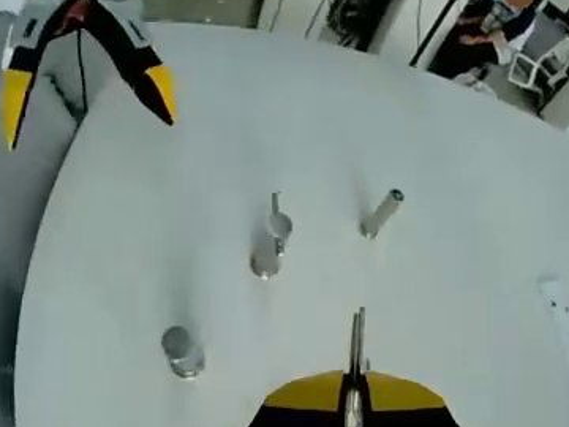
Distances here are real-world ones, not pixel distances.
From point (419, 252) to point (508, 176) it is 10.7 inches.
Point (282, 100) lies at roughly 16.3 inches from the camera.
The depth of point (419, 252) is 12.8 inches.
